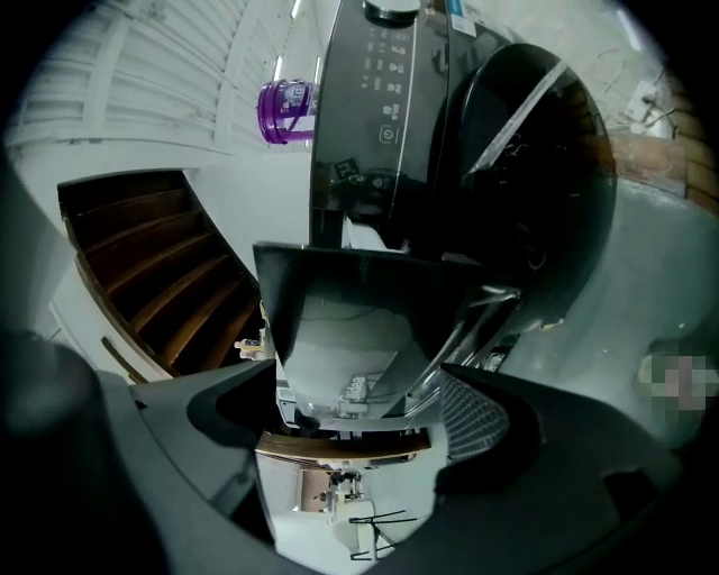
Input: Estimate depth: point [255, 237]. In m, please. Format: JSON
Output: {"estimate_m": 1.517}
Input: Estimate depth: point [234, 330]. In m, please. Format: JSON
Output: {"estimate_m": 1.239}
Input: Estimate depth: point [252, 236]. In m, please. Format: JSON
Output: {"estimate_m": 1.509}
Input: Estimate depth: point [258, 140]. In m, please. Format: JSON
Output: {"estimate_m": 2.013}
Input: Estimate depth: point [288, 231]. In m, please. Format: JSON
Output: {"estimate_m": 1.544}
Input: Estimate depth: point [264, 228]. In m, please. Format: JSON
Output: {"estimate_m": 1.498}
